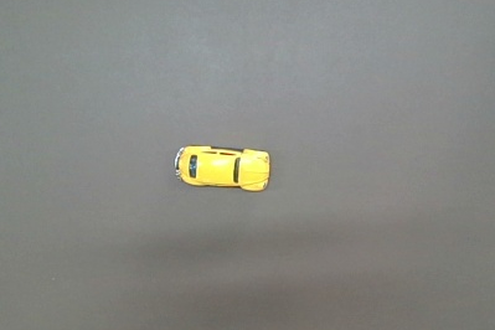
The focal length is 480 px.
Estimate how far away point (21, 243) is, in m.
0.589
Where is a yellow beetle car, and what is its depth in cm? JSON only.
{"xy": [201, 166], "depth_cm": 55.0}
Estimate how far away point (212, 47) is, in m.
0.559
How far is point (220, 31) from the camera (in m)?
0.557
